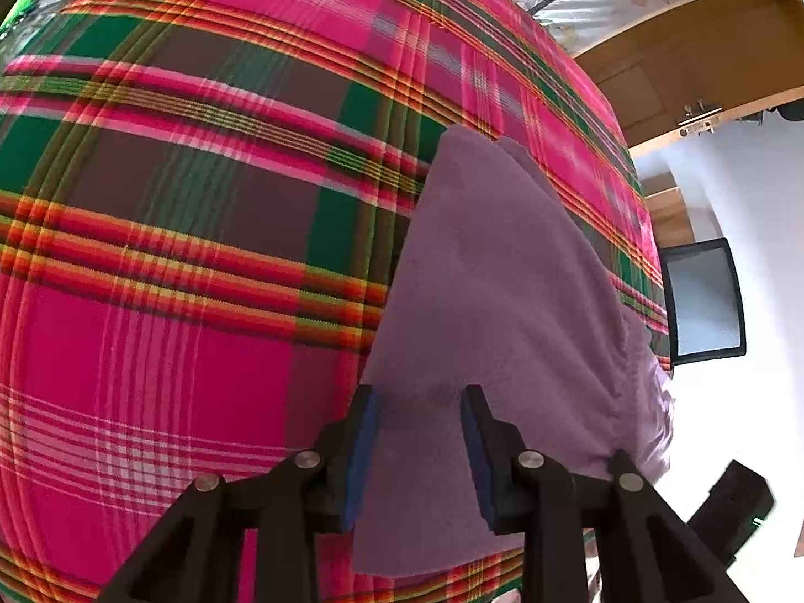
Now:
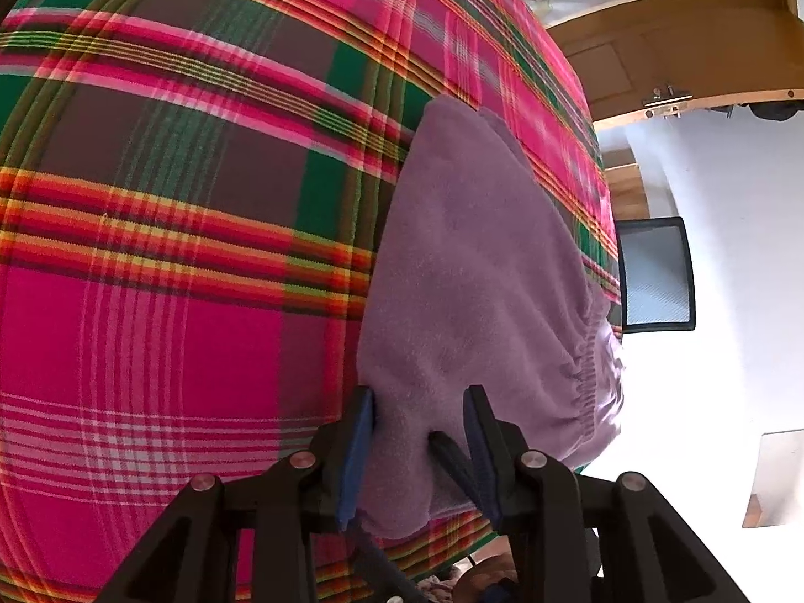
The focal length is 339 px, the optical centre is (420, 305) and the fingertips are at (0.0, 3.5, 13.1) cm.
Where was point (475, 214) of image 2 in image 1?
[494, 245]
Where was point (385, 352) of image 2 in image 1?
[397, 376]
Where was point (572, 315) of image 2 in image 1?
[609, 348]
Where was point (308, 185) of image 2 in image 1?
[321, 221]
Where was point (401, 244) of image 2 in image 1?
[413, 277]
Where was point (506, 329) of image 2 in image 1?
[535, 364]
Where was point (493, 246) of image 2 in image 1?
[514, 277]
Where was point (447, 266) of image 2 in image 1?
[463, 297]
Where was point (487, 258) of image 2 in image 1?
[510, 289]
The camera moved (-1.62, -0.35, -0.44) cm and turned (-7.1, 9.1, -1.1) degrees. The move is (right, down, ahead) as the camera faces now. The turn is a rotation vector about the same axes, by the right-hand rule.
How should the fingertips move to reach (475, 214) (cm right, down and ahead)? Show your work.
Same point in image 1: (494, 245)
Lens distortion: small
With the camera's turn undone = (494, 245) rotated by (7.1, -9.1, 1.1) degrees = (442, 203)
Parallax in x = 442 − 475 = -33 px
Pixels from centre = 442 − 420 = 22 px
Depth = (focal length × move right − pixels from centre × move ahead) / parallax = (339 × (-1.62) − 22 × (-0.44)) / (-33) = (-549.18 − (-9.68)) / (-33) = -539.5 / (-33) = 16.3 cm
Right of the camera ≈ 2.8 cm
Down from the camera ≈ -4.5 cm
From the fingertips = (right, down, depth) − fingertips = (2.8, -4.5, 16.3) − (0.0, 3.5, 13.1) = (2.8, -8.0, 3.2) cm
Would the fingertips close on that exact spot? no
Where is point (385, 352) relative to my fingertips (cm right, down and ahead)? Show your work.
Same point in image 1: (397, 376)
Lens distortion: small
With the camera's turn undone = (397, 376) rotated by (7.1, -9.1, 1.1) degrees = (342, 333)
Parallax in x = 342 − 385 = -43 px
Pixels from centre = 342 − 420 = -78 px
Depth = (focal length × move right − pixels from centre × move ahead) / parallax = (339 × (-1.62) − (-78) × (-0.44)) / (-43) = (-549.18 − 34.32) / (-43) = -583.5 / (-43) = 13.6 cm
Right of the camera = (x − centre x) × depth / focal length = (385 − 420) × 13.6 / 339 = -1.4 cm
Down from the camera = (y − centre y) × depth / focal length = (352 − 305) × 13.6 / 339 = 1.9 cm
From the fingertips = (right, down, depth) − fingertips = (-1.4, 1.9, 13.6) − (0.0, 3.5, 13.1) = (-1.4, -1.6, 0.5) cm
Would the fingertips close on that exact spot? maybe
